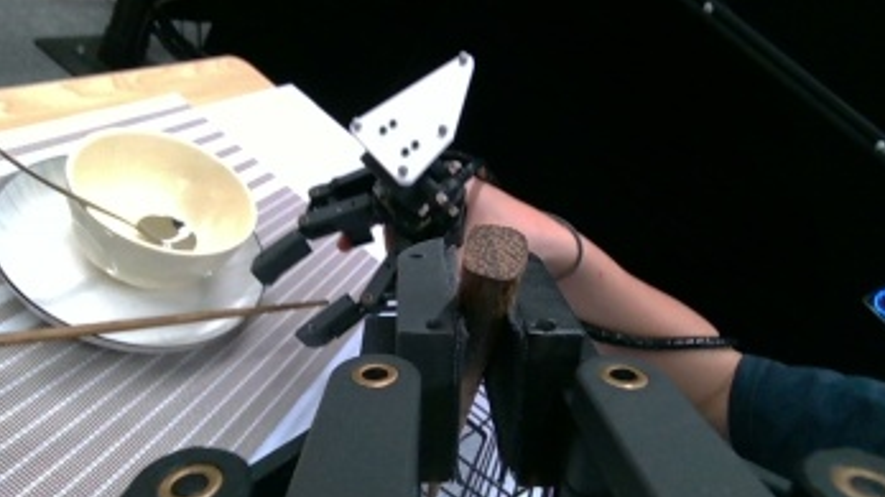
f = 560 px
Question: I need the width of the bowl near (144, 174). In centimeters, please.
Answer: ~11.9 centimeters

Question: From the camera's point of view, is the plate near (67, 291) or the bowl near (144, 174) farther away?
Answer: the bowl

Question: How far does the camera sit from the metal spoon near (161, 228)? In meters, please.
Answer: ~0.398 meters

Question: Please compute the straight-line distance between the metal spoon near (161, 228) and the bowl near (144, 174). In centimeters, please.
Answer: ~4.3 centimeters

